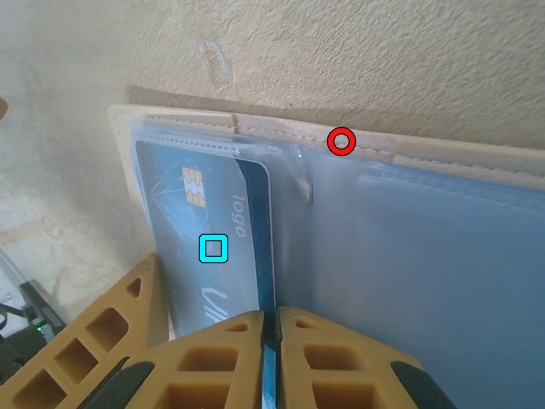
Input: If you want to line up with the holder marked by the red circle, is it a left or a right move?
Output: right
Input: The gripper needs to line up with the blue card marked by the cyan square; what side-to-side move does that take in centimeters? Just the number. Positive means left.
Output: 1.8
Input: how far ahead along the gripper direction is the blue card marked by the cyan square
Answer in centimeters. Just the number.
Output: 1.6
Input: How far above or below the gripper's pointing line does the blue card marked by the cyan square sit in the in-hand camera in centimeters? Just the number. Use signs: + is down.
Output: -1.4
